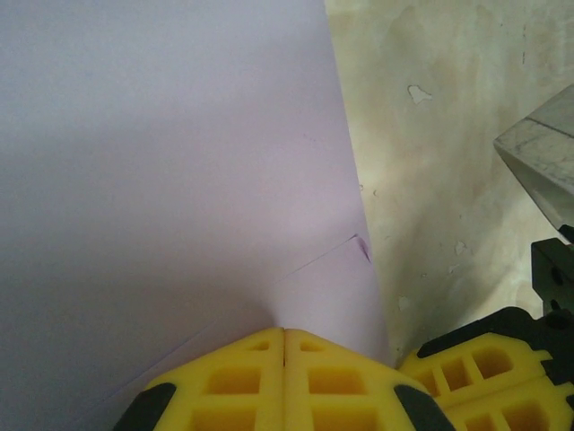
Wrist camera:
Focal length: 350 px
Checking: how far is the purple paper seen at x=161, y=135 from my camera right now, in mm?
74 mm

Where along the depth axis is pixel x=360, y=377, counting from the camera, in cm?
7 cm

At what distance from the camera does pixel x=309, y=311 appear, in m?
0.10 m

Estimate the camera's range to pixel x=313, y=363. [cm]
7 cm

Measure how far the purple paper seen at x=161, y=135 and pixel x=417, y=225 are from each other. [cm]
10 cm

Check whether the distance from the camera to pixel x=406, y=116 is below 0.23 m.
yes

